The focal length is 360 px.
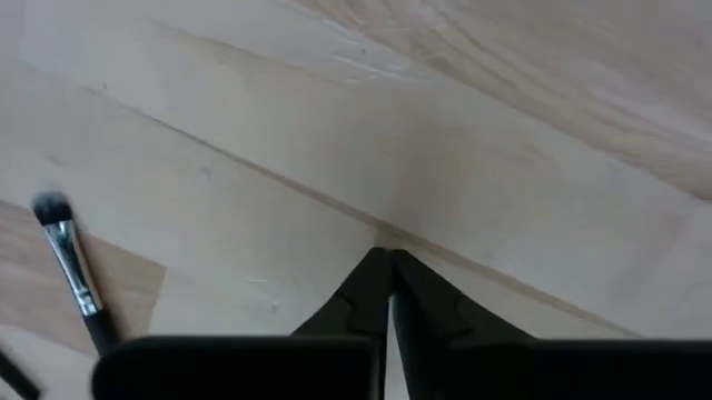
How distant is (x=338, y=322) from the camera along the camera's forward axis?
0.062m

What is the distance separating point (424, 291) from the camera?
76 mm

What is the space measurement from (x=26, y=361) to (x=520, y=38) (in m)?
0.175

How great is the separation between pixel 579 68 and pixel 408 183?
0.165 ft

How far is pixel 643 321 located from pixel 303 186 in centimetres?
11.0

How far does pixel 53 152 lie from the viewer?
0.315 ft

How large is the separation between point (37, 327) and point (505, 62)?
15.7 centimetres

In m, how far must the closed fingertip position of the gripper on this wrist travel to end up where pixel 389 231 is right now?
0.013

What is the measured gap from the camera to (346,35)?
0.283 feet

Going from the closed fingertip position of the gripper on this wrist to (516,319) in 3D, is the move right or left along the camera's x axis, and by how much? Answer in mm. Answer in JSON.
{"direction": "right", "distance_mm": 38}

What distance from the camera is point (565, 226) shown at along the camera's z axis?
3.93 inches

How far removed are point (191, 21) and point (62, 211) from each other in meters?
0.065

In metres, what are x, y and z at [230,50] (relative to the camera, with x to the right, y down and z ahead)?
(-0.031, -0.037, 0.088)

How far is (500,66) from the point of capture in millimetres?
88

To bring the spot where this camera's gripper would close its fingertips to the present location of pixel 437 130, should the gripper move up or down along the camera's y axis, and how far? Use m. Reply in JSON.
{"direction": "up", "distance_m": 0.037}

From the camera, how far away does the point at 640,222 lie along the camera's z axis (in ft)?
0.326

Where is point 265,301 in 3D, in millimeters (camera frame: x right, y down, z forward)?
(-27, 30, 109)

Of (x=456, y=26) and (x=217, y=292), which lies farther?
(x=217, y=292)

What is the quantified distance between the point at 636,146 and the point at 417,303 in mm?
73

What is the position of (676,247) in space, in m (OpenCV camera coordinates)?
(0.091, 0.013, 0.101)

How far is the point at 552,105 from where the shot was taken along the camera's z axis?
9.0cm

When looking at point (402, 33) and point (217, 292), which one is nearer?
point (402, 33)

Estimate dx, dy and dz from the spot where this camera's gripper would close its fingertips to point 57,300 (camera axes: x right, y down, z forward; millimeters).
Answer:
(-102, 12, 0)

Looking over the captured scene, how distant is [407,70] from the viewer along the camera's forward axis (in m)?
0.088
